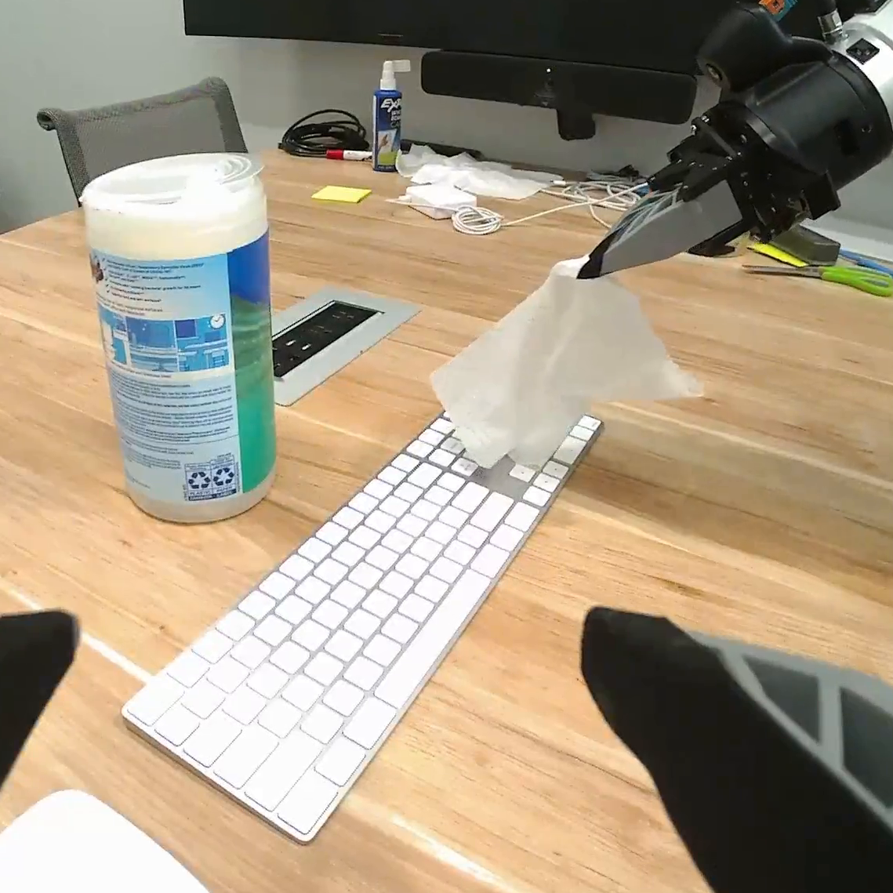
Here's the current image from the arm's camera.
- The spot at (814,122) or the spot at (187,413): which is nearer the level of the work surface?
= spot at (187,413)
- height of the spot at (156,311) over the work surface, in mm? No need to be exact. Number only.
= 155
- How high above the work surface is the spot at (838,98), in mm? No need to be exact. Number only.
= 279
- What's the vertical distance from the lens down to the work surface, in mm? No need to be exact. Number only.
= 324
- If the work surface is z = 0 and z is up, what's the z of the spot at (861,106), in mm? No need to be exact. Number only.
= 276
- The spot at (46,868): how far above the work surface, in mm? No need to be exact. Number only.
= 16
